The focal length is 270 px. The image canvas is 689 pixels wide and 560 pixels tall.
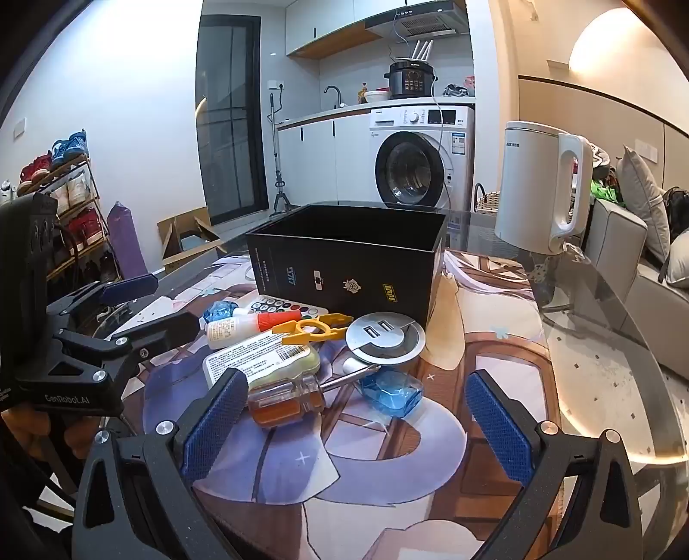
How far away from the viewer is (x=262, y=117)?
1.855 m

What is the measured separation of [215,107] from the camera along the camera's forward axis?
1546 millimetres

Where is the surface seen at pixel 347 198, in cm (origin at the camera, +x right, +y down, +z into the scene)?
(-7.1, -72.6, 182.2)

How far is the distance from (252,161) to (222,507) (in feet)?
8.291

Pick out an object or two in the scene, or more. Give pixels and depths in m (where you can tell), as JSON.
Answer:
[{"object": "yellow clip", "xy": [314, 329]}, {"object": "silver USB disc", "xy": [385, 338], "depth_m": 0.188}, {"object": "white label", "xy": [262, 355], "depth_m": 0.175}, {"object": "white kettle", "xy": [542, 185], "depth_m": 0.320}, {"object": "open black box", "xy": [349, 262], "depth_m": 0.210}, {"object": "red cap", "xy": [280, 318]}]

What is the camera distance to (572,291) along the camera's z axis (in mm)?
1042

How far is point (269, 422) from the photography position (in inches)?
5.22

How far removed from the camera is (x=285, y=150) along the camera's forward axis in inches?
80.47

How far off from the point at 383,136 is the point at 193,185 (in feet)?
3.690

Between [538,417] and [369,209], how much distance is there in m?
0.269

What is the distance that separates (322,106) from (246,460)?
2.866m

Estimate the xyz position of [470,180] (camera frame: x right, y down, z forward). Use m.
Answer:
(0.555, -0.580, 1.124)

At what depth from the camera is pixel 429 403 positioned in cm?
15.7

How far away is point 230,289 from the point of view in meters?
0.294

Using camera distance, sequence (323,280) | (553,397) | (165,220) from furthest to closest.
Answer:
1. (165,220)
2. (323,280)
3. (553,397)

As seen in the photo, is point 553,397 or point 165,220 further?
point 165,220

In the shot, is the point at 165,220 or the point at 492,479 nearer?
the point at 492,479

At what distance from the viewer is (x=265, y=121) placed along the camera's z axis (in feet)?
6.220
